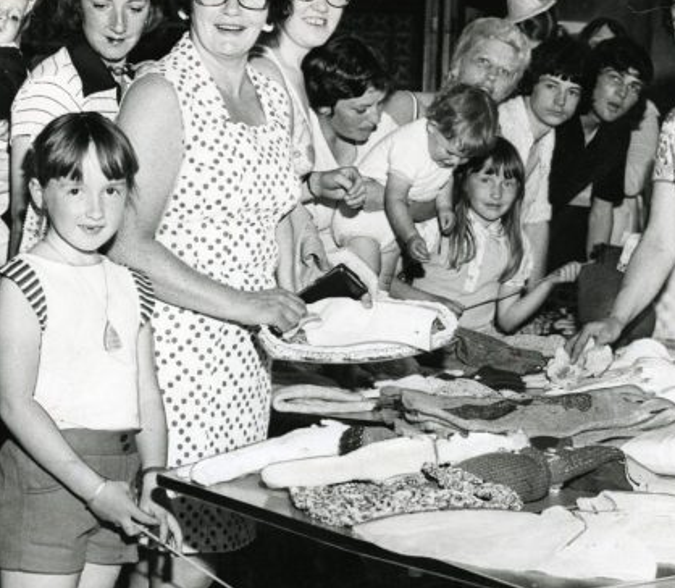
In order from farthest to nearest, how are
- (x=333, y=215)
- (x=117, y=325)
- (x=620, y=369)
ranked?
(x=333, y=215)
(x=620, y=369)
(x=117, y=325)

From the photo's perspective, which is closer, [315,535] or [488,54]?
[315,535]

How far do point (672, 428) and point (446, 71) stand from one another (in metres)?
2.28

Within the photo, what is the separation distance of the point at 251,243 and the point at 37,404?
0.67 m

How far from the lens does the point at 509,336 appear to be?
4396mm

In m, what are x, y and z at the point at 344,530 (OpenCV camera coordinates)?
(0.01, 0.40, 2.45)

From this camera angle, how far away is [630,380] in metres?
3.28

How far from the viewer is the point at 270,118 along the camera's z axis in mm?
3347

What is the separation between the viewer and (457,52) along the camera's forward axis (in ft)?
16.1

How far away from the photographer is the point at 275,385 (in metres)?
3.80

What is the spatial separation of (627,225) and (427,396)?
256 cm

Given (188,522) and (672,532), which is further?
(188,522)

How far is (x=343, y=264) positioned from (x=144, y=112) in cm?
74

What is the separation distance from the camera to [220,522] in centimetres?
326

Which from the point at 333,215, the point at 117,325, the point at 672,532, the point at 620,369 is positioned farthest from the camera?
the point at 333,215

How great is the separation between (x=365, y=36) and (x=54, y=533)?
204 inches

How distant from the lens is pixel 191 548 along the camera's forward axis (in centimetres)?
321

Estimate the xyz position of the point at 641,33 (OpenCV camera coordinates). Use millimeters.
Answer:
(1231, -1054, 5928)

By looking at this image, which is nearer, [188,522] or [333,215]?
[188,522]

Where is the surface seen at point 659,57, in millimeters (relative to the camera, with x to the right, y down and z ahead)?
(1302, -956, 5921)

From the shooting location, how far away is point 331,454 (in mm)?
2863

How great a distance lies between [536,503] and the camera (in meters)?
2.65

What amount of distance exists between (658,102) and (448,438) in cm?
343
